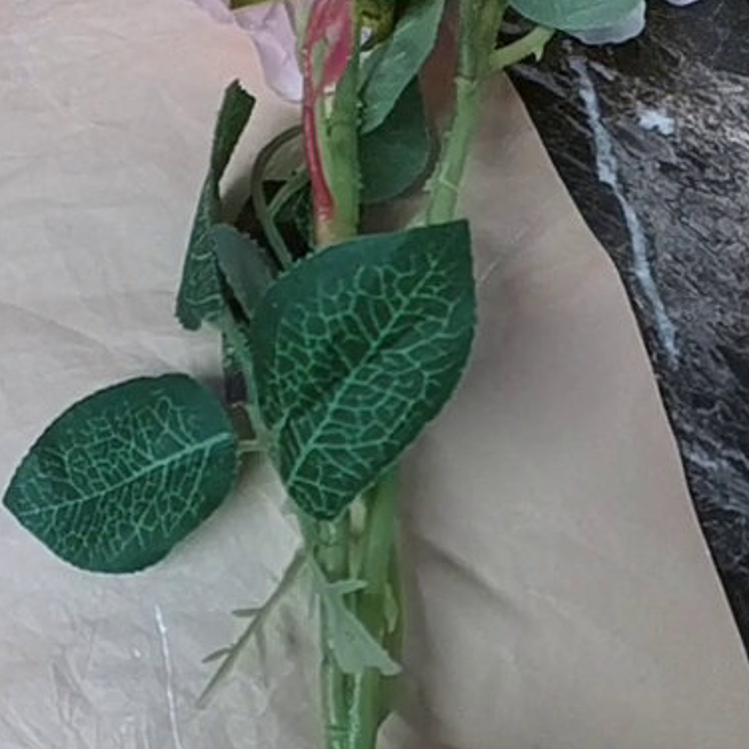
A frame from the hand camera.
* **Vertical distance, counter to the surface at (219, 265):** 22mm
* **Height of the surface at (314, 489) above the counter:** 23mm
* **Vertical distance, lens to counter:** 108mm
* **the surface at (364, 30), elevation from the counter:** 30mm
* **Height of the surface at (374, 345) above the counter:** 35mm
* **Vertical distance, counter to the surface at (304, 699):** 0mm
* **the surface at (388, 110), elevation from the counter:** 26mm
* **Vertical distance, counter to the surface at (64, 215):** 0mm
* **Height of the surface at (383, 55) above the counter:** 30mm
